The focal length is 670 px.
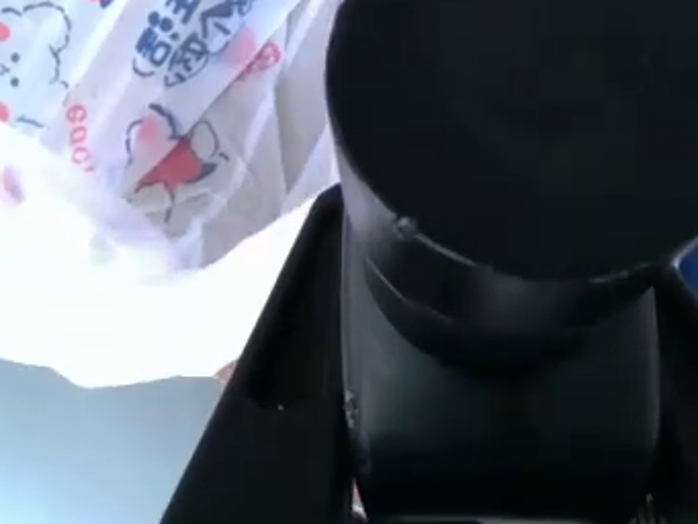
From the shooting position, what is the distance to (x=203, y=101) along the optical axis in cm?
42.2

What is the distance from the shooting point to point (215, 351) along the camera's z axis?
0.331 m

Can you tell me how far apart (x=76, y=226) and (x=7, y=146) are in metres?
0.053

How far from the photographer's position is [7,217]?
1.136ft

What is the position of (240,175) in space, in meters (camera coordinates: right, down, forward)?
(-0.064, -0.052, 0.402)

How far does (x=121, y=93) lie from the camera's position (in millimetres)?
402

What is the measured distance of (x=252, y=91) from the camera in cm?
40.9

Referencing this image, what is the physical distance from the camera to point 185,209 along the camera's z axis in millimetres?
412

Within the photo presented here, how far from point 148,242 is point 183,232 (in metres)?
0.021

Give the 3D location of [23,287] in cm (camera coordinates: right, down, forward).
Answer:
(-16.6, 1.3, 35.6)

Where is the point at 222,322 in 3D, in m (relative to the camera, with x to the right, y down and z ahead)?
(-0.059, 0.028, 0.319)

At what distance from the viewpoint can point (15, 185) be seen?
0.351m

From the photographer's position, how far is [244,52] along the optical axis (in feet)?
1.349

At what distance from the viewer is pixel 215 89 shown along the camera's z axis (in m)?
0.419
